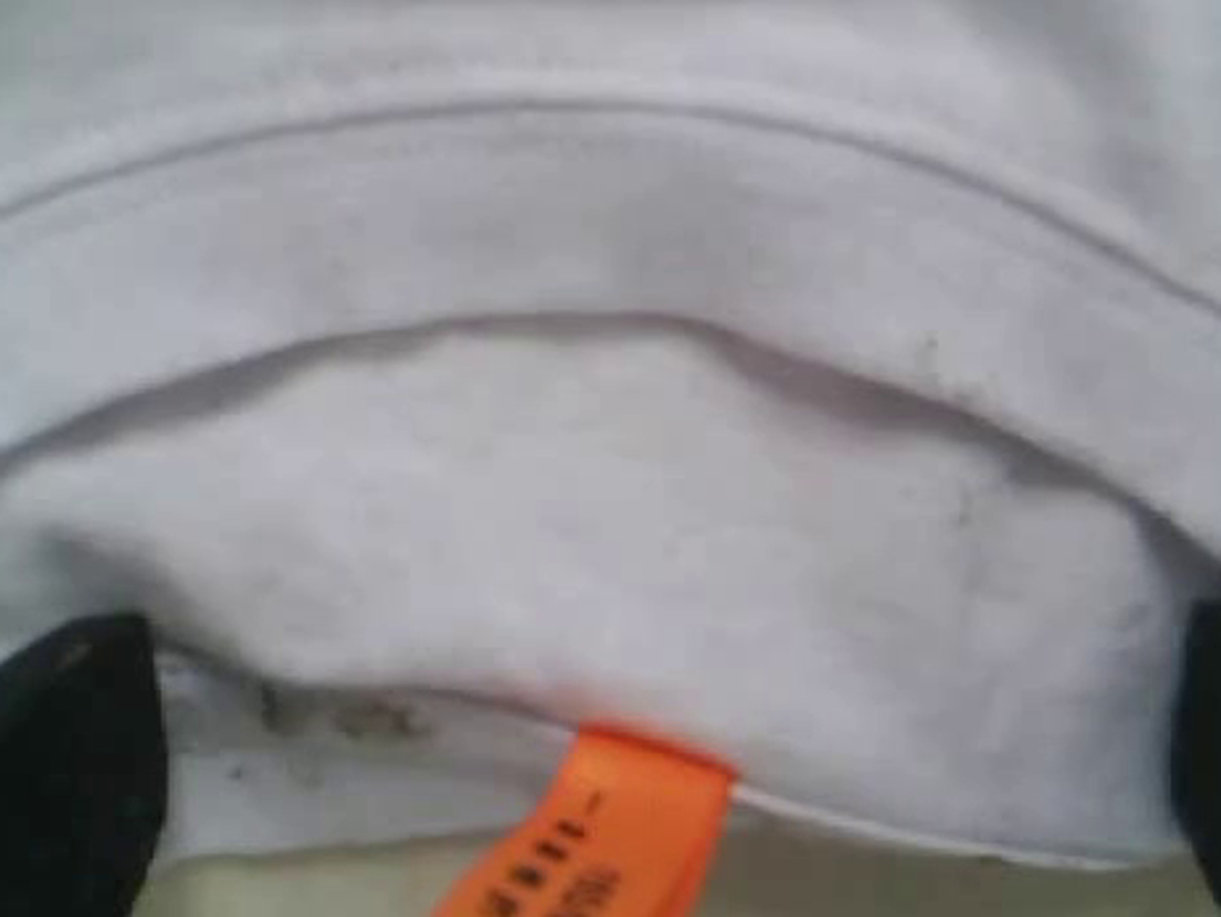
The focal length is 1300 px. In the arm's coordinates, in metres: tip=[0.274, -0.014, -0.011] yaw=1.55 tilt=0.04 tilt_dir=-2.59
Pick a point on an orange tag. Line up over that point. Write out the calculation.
Orange tag: at (545, 905)
Going straight down, the gripper lands at: (677, 703)
Error right in the picture ≈ -0.009 m
Error up in the picture ≈ 0.001 m
Picture right, in the arm's axes = (cos(yaw), sin(yaw)) = (cos(1.55), sin(1.55)) = (0.021, 1.000)
Picture up, in the arm's axes = (-sin(yaw), cos(yaw)) = (-1.000, 0.021)
Move = error right * picture right + error up * picture up = -0.009 * (0.021, 1.000) + 0.001 * (-1.000, 0.021) = (-0.001, -0.009) m
New position = tip + move = (0.274, -0.014) + (-0.001, -0.009) = (0.273, -0.023) m
Distance to move = sqrt((-0.001)^2 + (-0.009)^2) = 0.009 m
Already lined up (within 0.02 m)? 0.009 < 0.02, so yes
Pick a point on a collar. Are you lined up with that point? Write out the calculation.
Collar: at (614, 207)
Going straight down, the gripper lands at: (677, 703)
Error right in the picture ≈ -0.006 m
Error up in the picture ≈ 0.044 m
Picture right, in the arm's axes = (cos(yaw), sin(yaw)) = (cos(1.55), sin(1.55)) = (0.021, 1.000)
Picture up, in the arm's axes = (-sin(yaw), cos(yaw)) = (-1.000, 0.021)
Move = error right * picture right + error up * picture up = -0.006 * (0.021, 1.000) + 0.044 * (-1.000, 0.021) = (-0.044, -0.005) m
New position = tip + move = (0.274, -0.014) + (-0.044, -0.005) = (0.230, -0.019) m
Distance to move = sqrt((-0.044)^2 + (-0.005)^2) = 0.044 m
Lined up (within 0.02 m)? 0.044 >= 0.02, so no
